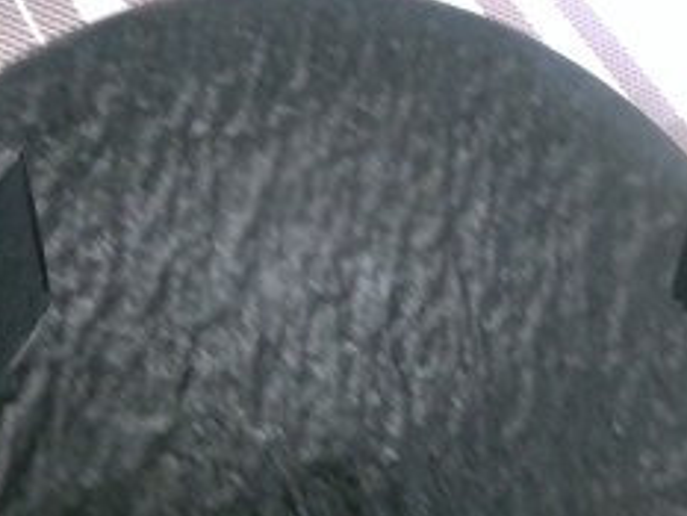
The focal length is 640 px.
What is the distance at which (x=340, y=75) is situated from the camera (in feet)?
0.481

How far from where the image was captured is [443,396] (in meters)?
0.145

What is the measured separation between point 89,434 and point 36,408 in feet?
0.039

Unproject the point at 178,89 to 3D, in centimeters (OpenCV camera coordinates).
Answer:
(-3.6, -3.7, 13.7)

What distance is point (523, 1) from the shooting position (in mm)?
185

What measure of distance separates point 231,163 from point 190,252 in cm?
2.2

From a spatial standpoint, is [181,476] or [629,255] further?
[629,255]

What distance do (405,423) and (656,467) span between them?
0.185ft

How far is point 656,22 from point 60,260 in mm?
182

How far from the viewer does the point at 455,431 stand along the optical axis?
143mm

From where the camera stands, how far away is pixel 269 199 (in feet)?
0.478

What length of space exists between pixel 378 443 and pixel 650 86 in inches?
5.13

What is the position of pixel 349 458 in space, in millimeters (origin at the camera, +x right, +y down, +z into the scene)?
(1, 42, 137)

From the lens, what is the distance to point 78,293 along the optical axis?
0.133 m

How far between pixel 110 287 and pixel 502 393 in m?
0.090

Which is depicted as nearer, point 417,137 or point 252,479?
point 252,479

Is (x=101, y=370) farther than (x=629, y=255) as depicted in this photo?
No

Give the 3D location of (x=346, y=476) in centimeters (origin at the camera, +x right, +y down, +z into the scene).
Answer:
(0.0, 4.6, 13.6)

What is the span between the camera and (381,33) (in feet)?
0.482

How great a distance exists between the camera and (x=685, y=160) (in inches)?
6.20

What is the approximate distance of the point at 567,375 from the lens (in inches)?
5.89
